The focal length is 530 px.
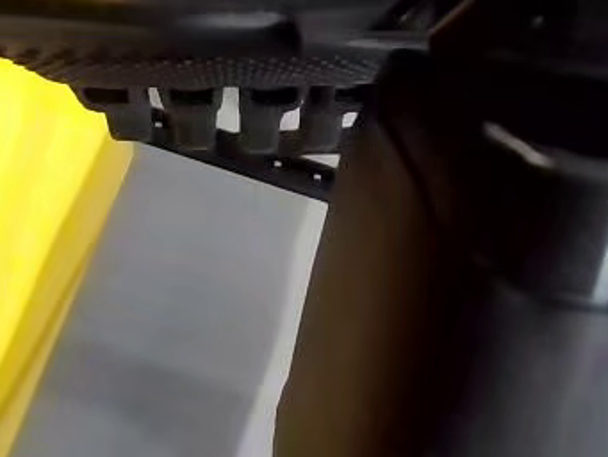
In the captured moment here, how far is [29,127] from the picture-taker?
1.052ft

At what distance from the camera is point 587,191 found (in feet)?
0.16

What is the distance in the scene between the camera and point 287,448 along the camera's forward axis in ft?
0.27

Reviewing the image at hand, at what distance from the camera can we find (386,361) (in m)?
0.06

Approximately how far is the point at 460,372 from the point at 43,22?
0.06m

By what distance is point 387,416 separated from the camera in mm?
60

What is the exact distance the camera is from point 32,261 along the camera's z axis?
424 mm

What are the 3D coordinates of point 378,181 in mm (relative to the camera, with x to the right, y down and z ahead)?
(8, -5, 62)

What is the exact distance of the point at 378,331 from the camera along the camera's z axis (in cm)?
6.1

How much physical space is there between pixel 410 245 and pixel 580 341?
0.64 inches

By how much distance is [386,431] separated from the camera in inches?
2.38

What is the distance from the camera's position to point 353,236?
0.218ft

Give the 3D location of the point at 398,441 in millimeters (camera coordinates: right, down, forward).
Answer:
(10, 22, 60)

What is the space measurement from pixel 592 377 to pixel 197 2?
1.99 inches

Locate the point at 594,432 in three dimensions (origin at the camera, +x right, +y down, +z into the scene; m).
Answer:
(0.026, 0.018, 0.054)

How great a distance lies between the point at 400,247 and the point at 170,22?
0.112 ft

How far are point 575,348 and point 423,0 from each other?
35mm
